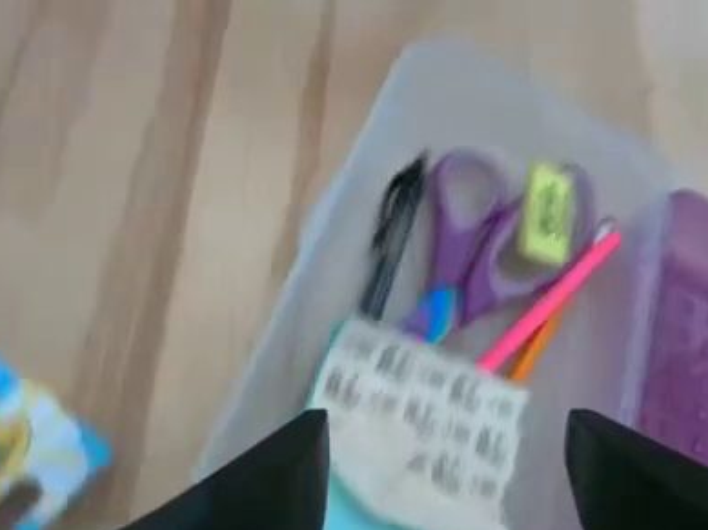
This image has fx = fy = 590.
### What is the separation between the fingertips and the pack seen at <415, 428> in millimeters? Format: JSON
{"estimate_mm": 90}

